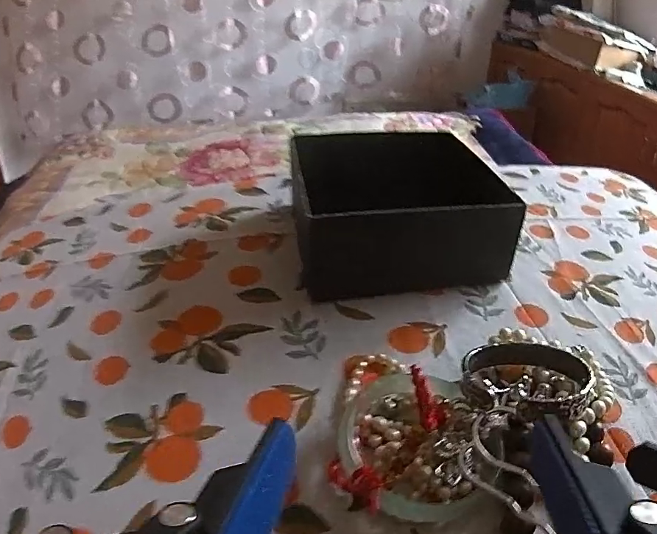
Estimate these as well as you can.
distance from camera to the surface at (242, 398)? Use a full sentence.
In this image, the depth of the surface at (242, 398) is roughly 20.6 cm.

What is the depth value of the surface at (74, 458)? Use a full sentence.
From the viewpoint of this photo, the surface at (74, 458) is 17.6 cm away.

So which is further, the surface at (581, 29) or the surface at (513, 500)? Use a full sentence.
For the surface at (581, 29) versus the surface at (513, 500), the deeper object is the surface at (581, 29).

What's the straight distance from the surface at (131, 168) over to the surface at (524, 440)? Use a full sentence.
distance from the surface at (131, 168) to the surface at (524, 440) is roughly 116.6 cm

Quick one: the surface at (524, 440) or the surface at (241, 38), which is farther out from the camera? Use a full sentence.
Of the two, the surface at (241, 38) and the surface at (524, 440), the farther is the surface at (241, 38).

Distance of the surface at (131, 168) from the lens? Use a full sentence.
The range from the camera to the surface at (131, 168) is 110.3 cm.

